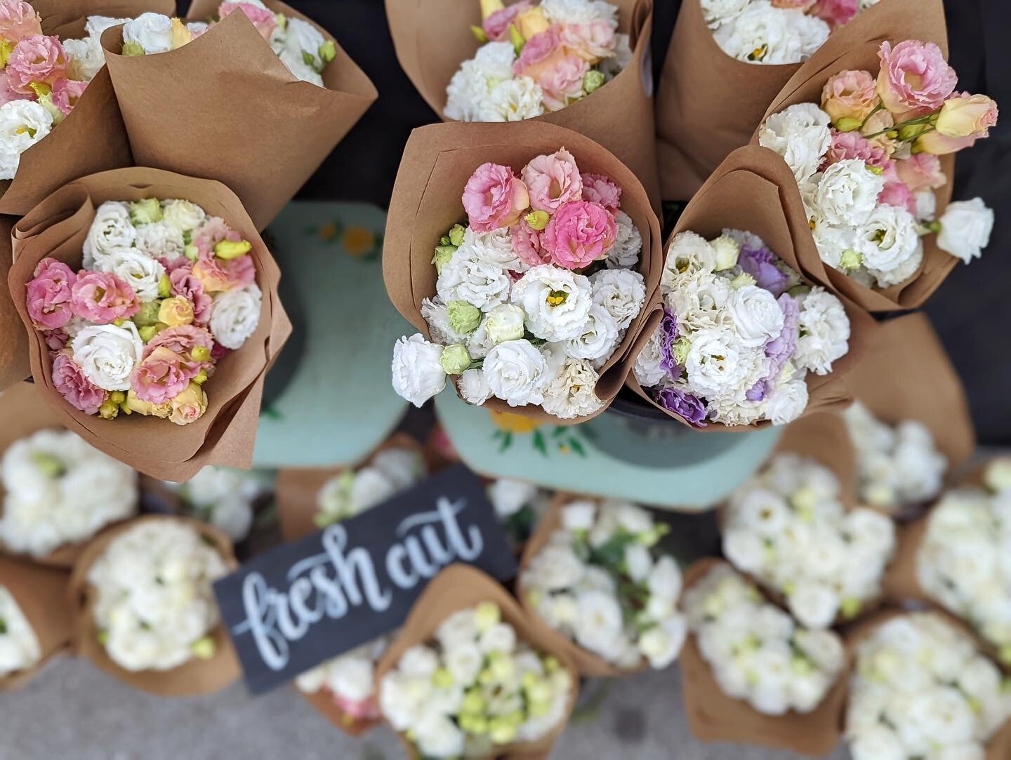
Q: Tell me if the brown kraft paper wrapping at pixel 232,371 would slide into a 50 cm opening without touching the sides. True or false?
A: True
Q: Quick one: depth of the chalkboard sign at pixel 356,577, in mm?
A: 1202 mm
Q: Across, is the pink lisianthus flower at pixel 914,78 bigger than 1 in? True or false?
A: True
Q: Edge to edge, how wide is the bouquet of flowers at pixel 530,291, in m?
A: 0.206 m
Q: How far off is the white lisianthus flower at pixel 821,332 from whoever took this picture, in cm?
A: 79.8 cm
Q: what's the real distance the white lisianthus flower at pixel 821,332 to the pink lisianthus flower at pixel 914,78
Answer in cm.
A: 21.7 cm
